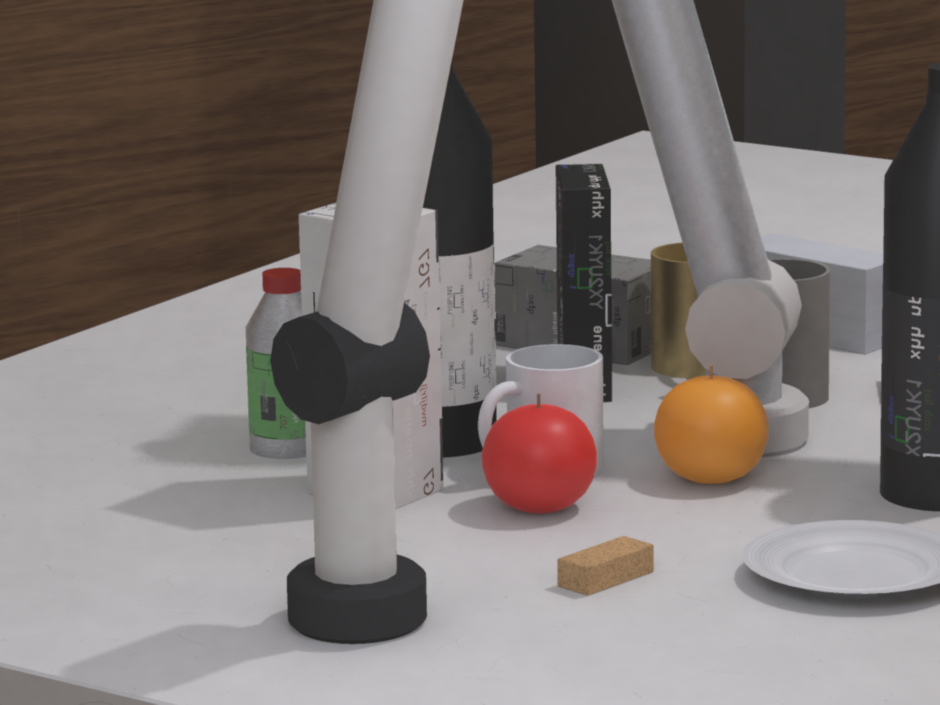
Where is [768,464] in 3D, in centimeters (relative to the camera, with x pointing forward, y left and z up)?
(260.7, -22.0, -8.3)

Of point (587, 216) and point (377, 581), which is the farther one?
point (587, 216)

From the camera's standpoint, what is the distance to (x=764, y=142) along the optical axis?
13.726 ft

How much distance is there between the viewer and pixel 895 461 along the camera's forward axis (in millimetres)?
2503

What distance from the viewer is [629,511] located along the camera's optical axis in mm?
2508

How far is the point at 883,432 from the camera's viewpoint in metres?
2.515

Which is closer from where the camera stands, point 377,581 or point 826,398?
point 377,581

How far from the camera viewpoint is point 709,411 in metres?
2.525

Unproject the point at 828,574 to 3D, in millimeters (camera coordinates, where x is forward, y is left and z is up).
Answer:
(2357, -240, -148)

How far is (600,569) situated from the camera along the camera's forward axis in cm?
234.0

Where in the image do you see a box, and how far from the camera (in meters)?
[584, 262], 2.739 meters

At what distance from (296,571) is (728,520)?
35.4cm

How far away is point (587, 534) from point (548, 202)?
1012mm

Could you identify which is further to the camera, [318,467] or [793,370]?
[793,370]

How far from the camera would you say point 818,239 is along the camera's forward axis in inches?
128.78

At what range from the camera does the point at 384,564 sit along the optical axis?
7.434 feet

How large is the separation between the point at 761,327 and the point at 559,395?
0.538ft

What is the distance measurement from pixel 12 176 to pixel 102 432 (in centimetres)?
279.7
